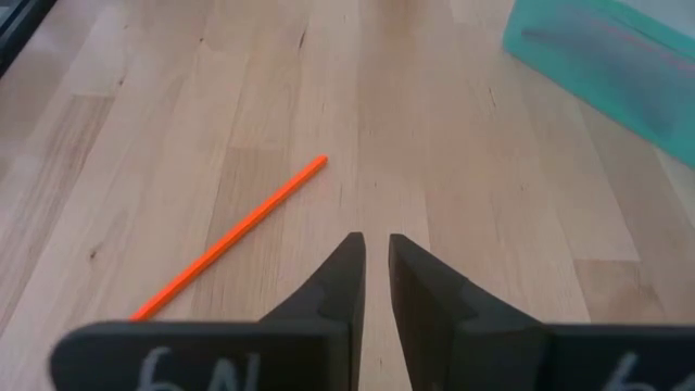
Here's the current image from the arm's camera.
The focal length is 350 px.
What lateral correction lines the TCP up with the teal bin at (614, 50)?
19.3 centimeters right
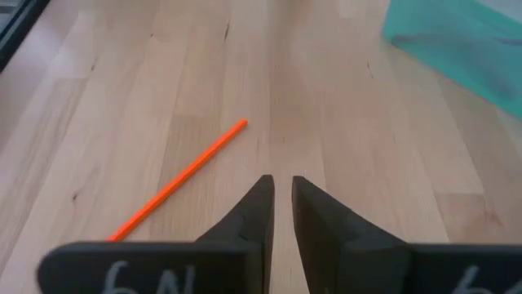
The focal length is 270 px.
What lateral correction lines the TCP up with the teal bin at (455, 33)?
18.7 centimeters right
